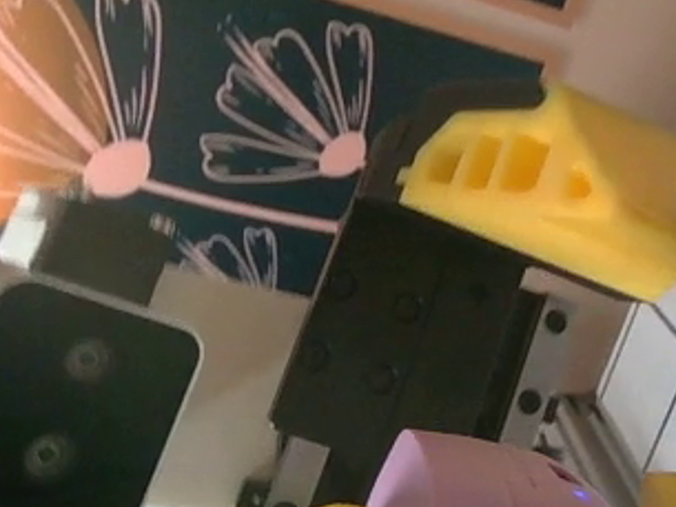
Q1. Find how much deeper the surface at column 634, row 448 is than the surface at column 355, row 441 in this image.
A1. 43.8 cm.

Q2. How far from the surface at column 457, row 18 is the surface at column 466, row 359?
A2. 52.2 cm.

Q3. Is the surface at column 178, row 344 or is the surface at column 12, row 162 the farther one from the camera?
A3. The surface at column 12, row 162.

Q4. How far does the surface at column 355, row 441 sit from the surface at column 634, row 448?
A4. 49.9 cm.

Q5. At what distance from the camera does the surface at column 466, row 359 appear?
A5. 19.1 cm.

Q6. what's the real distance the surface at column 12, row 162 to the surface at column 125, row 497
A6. 57.5 cm.

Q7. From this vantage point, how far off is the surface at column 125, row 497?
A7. 17.3 cm.

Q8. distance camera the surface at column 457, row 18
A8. 66.6 cm.

